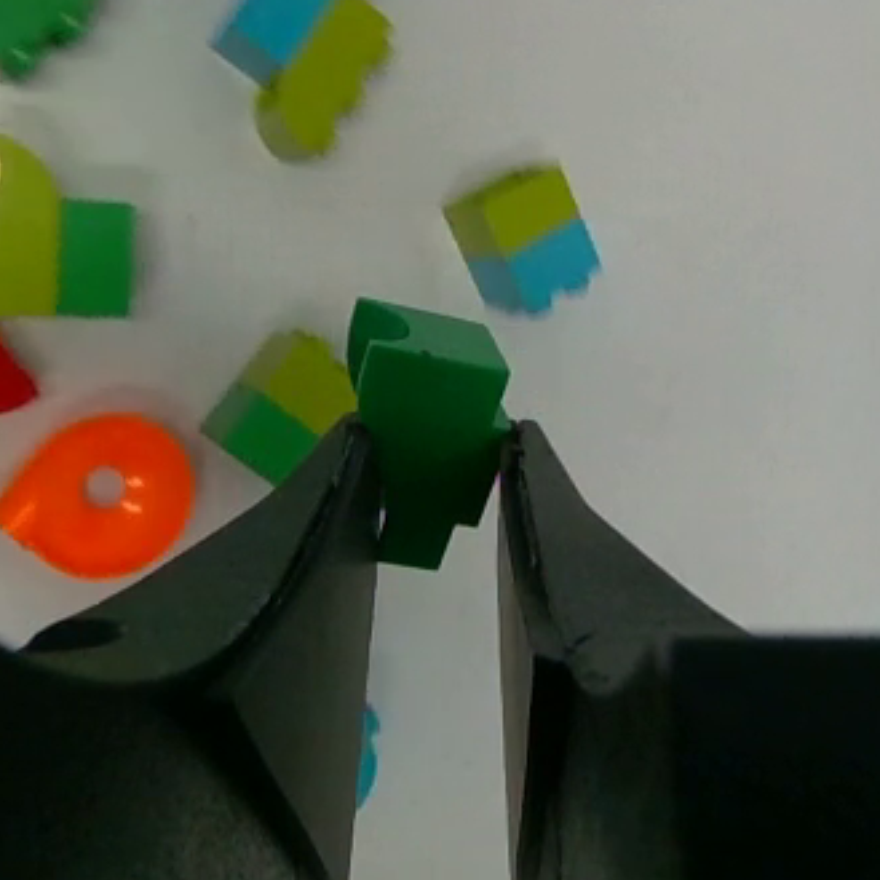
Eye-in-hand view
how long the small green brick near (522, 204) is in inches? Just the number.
1.5

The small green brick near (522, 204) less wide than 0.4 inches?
No

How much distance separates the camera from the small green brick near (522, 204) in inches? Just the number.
13.1

